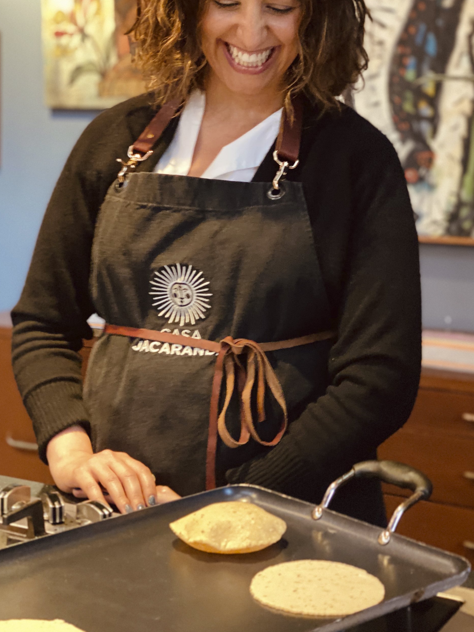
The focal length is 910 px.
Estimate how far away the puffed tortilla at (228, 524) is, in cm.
99.9
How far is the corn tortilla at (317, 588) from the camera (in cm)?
89.8
